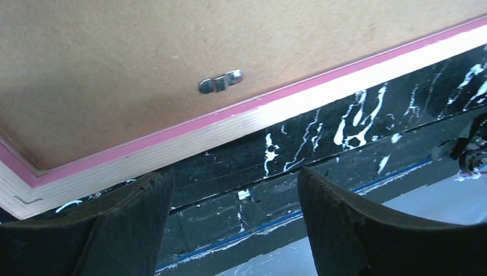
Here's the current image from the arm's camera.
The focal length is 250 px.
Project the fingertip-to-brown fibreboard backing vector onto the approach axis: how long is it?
8 millimetres

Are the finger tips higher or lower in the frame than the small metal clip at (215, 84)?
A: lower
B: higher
A: lower

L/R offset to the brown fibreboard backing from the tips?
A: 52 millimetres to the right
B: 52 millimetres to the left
B: 52 millimetres to the left

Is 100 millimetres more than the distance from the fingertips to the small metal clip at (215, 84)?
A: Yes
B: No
A: Yes

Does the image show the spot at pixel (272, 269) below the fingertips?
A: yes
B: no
A: yes

